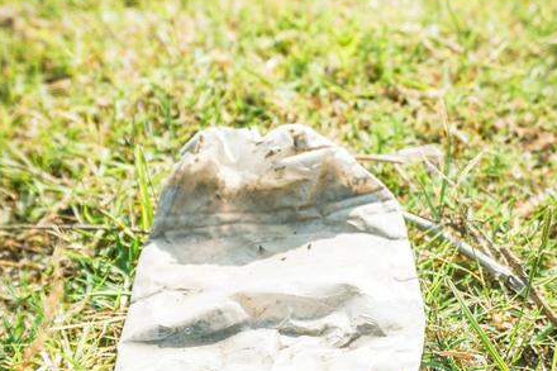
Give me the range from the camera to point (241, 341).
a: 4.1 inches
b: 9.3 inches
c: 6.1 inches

b

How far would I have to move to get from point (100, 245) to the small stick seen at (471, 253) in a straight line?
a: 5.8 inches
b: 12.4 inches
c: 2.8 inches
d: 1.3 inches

a

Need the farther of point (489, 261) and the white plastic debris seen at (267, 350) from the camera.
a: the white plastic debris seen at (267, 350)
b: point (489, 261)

b

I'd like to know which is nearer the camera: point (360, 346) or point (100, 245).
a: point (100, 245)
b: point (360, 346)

b

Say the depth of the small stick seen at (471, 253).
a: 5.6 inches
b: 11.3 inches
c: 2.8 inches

b

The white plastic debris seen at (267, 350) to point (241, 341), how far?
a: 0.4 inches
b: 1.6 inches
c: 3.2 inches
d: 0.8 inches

a

